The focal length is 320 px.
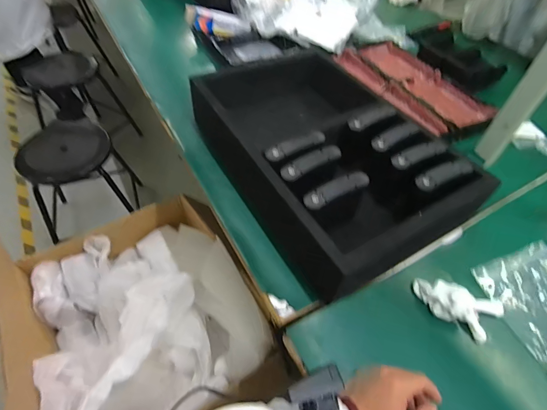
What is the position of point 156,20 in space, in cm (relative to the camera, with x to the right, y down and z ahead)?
(-57.4, -90.4, 157.0)

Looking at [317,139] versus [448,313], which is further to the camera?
[317,139]

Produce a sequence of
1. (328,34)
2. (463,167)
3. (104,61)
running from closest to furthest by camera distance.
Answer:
(463,167)
(328,34)
(104,61)

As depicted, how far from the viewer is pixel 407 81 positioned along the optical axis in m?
0.99

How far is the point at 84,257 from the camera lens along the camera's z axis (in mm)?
997

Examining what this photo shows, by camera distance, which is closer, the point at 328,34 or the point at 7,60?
the point at 328,34

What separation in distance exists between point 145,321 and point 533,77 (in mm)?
1007

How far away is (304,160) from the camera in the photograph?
1.847ft

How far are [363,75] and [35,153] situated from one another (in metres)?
1.20

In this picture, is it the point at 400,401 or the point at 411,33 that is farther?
the point at 411,33

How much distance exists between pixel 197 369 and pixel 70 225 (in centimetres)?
117.3

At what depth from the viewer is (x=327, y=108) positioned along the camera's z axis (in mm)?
811

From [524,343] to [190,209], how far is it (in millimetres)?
973

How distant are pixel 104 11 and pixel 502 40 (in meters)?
2.18

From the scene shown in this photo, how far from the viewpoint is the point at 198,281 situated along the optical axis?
3.109ft

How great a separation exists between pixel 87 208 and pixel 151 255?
773 millimetres

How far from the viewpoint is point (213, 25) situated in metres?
1.06

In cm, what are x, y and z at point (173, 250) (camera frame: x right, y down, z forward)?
(-33.2, 15.2, 106.1)

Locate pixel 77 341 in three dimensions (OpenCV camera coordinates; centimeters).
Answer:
(-59.1, 41.3, 96.2)

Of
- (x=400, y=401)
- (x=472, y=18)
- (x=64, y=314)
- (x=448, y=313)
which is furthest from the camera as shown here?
(x=472, y=18)

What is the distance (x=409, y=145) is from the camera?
0.61 meters

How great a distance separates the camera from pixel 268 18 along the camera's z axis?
1.07 metres

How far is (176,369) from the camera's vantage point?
2.719 feet
